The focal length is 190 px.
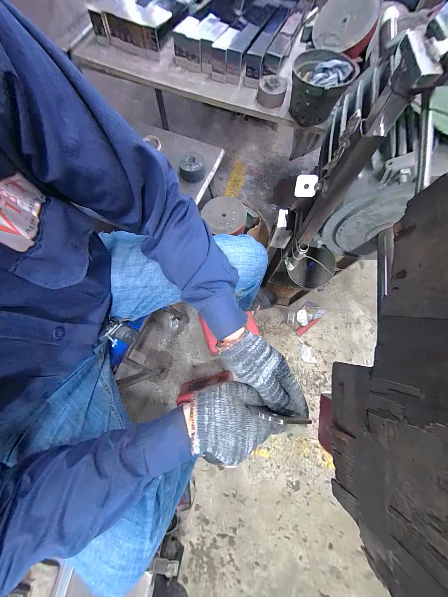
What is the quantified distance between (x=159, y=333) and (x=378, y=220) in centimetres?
106.3

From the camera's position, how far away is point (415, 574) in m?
0.101

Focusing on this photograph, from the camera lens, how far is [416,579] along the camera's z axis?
10.0 cm

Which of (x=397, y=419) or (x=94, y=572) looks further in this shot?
(x=94, y=572)

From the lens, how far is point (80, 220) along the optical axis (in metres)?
0.243

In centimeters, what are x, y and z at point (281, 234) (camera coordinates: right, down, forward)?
(15.9, -17.8, 52.8)

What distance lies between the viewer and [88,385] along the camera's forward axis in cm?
36.6

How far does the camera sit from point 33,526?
212 millimetres

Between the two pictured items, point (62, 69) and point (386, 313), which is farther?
point (62, 69)

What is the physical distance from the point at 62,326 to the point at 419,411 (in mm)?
369

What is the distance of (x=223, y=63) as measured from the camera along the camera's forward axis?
69.6cm

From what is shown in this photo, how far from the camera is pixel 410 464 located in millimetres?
109

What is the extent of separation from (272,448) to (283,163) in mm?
1804

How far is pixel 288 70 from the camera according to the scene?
757mm

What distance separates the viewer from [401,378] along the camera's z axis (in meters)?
0.121

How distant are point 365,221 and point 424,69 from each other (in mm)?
175

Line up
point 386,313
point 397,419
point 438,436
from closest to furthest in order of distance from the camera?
1. point 438,436
2. point 397,419
3. point 386,313

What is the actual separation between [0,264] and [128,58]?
1.081 m

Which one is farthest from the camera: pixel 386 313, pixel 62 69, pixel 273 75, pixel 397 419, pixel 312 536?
pixel 312 536

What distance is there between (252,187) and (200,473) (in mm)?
1753

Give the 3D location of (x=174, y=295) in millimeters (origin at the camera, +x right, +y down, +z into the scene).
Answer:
(-103, -7, 399)

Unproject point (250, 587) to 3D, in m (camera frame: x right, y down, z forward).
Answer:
(0.114, 1.241, 0.820)

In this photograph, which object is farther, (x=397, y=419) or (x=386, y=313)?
(x=386, y=313)
